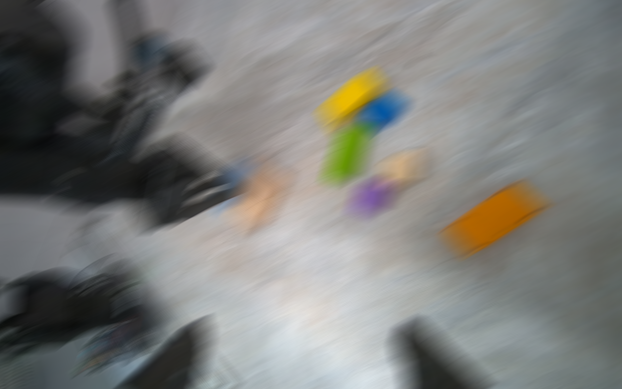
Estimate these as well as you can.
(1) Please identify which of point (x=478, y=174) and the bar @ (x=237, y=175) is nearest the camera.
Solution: point (x=478, y=174)
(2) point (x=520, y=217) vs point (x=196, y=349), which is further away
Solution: point (x=520, y=217)
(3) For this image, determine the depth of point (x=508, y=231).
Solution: 176mm
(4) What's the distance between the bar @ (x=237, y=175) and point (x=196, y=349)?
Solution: 235mm
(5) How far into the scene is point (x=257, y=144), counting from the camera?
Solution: 346mm
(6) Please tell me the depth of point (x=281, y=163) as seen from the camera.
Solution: 316mm
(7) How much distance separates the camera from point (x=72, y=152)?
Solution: 157mm
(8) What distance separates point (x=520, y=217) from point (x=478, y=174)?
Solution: 49mm
